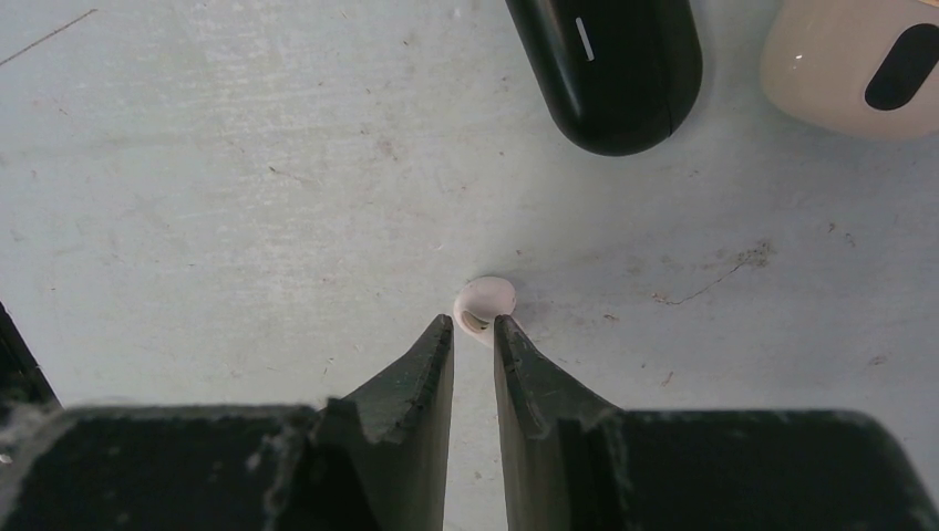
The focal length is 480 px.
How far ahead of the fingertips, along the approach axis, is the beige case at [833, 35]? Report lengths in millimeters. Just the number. 31
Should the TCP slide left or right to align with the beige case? right
